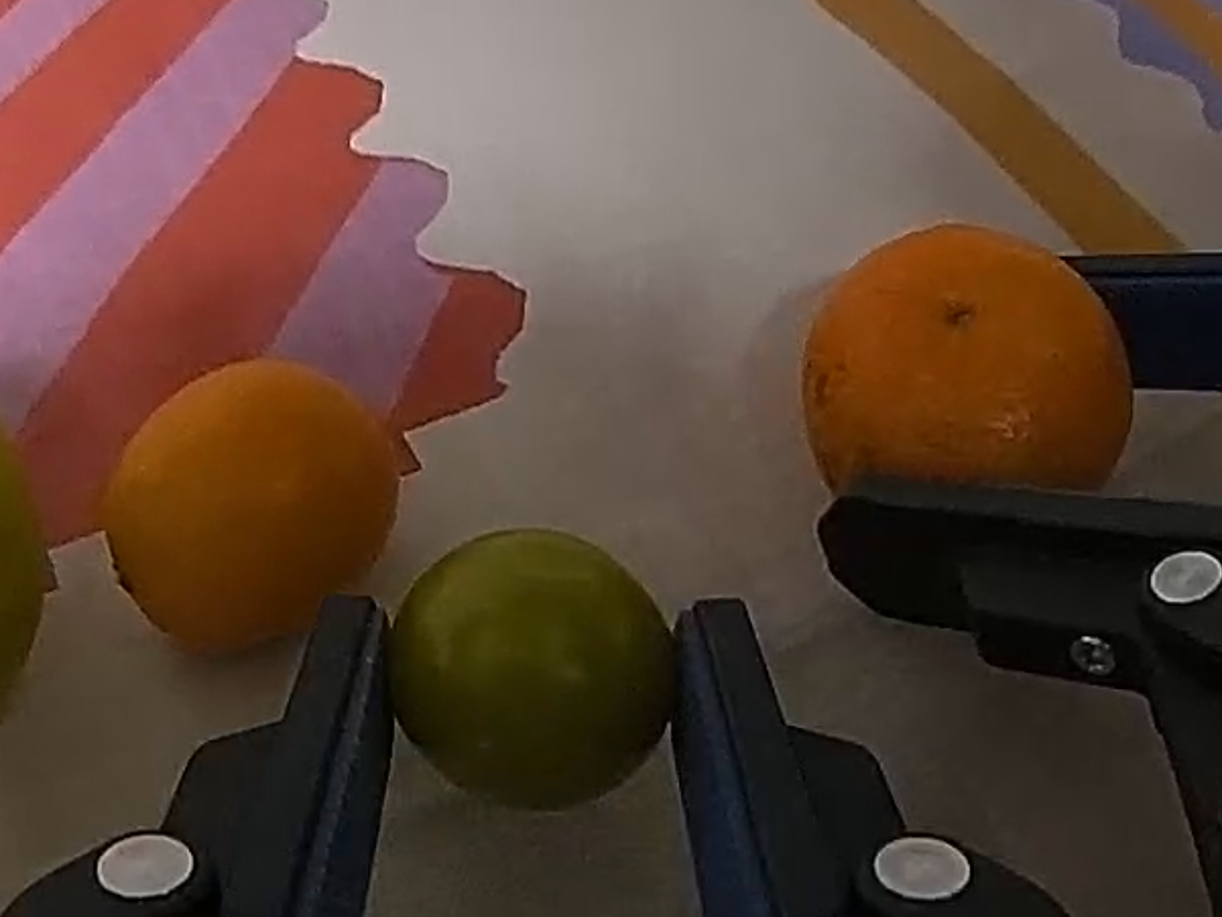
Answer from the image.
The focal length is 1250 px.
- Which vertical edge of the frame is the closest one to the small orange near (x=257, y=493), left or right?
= left
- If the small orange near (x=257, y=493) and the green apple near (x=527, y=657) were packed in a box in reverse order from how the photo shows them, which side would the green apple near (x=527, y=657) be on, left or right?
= left
